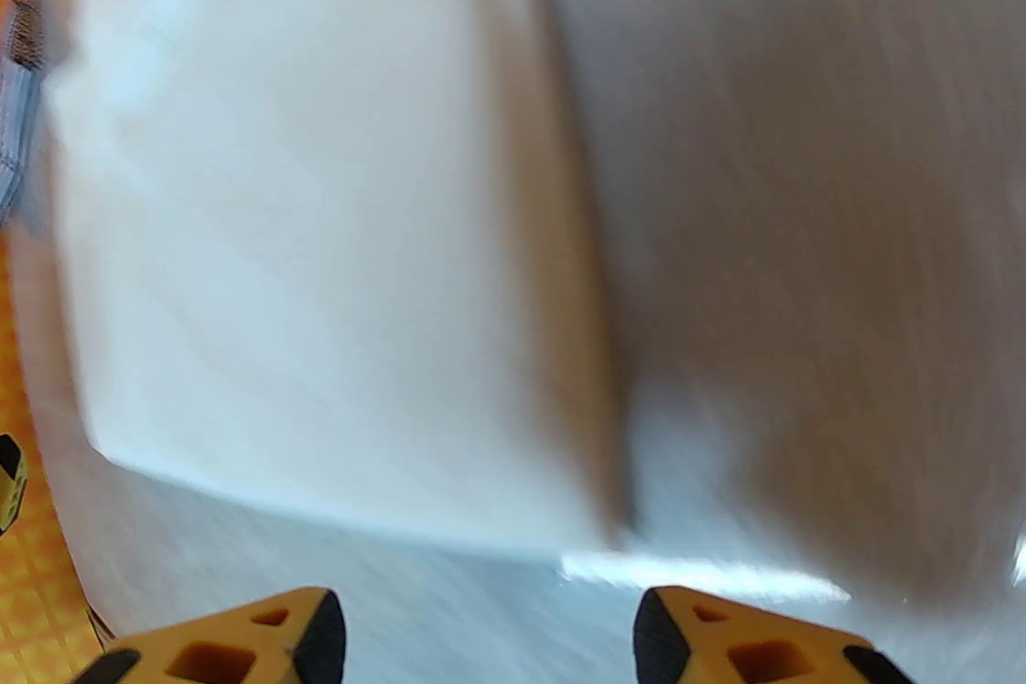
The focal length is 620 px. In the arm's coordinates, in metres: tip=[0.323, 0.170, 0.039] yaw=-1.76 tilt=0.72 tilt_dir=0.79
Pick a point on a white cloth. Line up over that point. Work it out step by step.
White cloth: at (328, 276)
Going straight down, the gripper lands at: (585, 512)
Gap right in the picture ~ -0.077 m
Gap up in the picture ~ 0.045 m
Picture right, in the arm's axes = (cos(yaw), sin(yaw)) = (cos(-1.76), sin(-1.76)) = (-0.188, -0.982)
Picture up, in the arm's axes = (-sin(yaw), cos(yaw)) = (0.982, -0.188)
Move = gap right * picture right + gap up * picture up = -0.077 * (-0.188, -0.982) + 0.045 * (0.982, -0.188) = (0.059, 0.067) m
Goal = tip + move = (0.323, 0.170) + (0.059, 0.067) = (0.382, 0.237) m
Length of the move = sqrt(0.059**2 + 0.067**2) = 0.089 m
Lined up already (within 0.02 m)? 0.089 >= 0.02, so no
